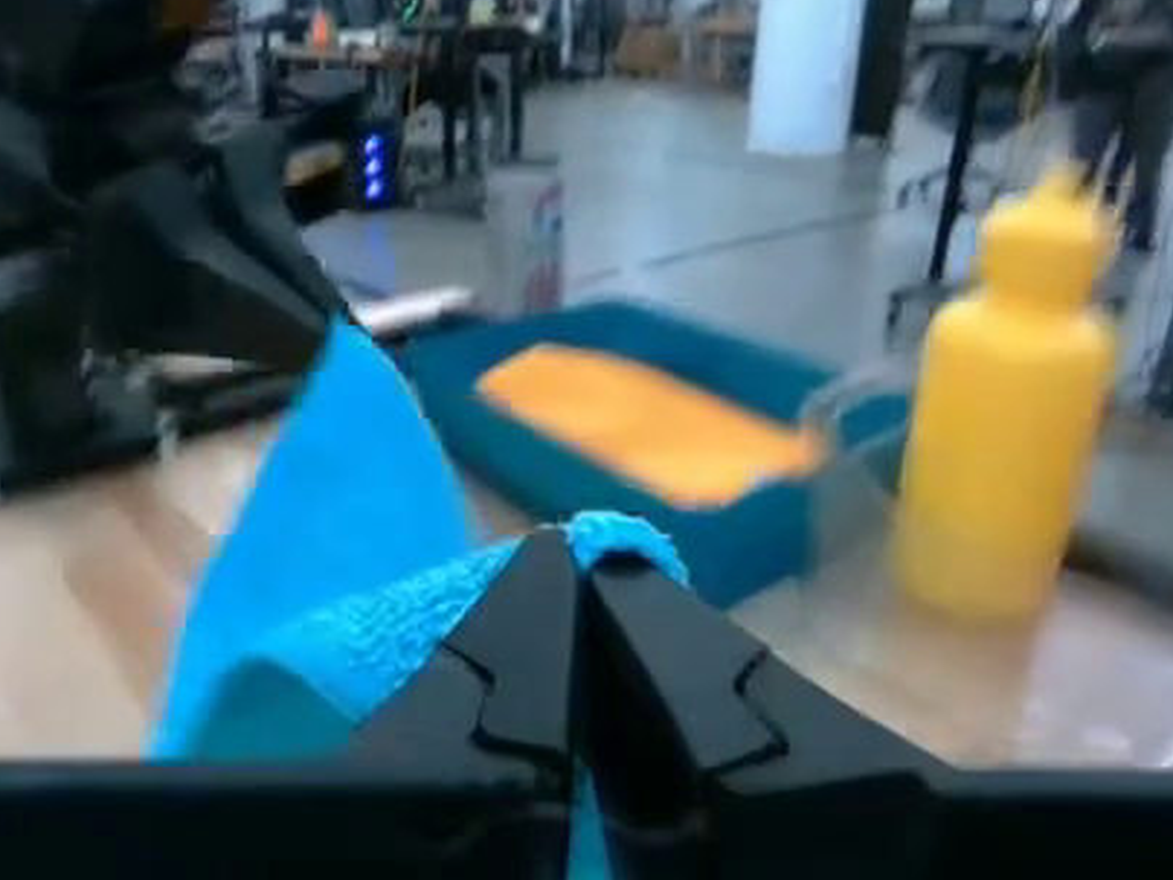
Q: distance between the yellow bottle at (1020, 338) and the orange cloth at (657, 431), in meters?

About 0.210 meters.

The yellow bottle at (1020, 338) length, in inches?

Approximately 7.6 inches.

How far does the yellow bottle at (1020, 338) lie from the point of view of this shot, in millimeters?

382 millimeters or so.

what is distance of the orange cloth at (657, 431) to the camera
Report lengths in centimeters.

It's roughly 55.1 centimeters from the lens.

